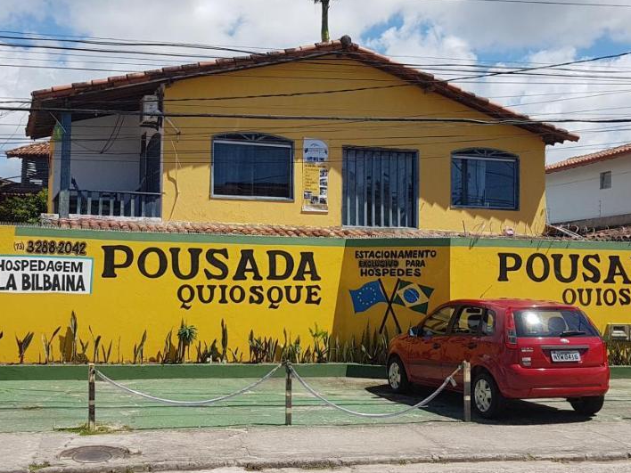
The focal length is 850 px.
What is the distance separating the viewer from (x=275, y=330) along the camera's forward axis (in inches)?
606

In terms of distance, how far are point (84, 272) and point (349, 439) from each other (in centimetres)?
671

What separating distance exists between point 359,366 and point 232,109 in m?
7.45

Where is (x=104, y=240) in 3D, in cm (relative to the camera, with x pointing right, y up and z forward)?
(-363, -7, 1467)

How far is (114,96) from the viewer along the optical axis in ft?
63.3

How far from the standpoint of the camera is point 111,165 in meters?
20.9

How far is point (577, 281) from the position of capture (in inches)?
643

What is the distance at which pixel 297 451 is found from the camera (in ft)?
29.7

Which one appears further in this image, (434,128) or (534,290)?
(434,128)

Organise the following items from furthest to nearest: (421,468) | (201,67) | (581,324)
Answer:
(201,67) > (581,324) > (421,468)

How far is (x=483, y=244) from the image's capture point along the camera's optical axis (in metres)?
15.6

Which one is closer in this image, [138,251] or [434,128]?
[138,251]

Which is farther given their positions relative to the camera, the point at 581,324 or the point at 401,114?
the point at 401,114

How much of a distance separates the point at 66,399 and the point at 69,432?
2488 millimetres

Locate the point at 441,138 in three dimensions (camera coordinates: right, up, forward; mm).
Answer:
(3162, 2462, 21287)

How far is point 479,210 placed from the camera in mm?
21577

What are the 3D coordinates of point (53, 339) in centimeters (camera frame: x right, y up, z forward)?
(-441, -173, 1436)

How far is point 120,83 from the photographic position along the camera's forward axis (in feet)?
60.8

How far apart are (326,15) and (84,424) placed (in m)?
27.3

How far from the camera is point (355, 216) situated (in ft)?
67.7

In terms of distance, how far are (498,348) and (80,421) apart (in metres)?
5.26

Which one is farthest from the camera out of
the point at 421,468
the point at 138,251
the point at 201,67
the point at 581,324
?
the point at 201,67

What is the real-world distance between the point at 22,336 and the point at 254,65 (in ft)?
28.0
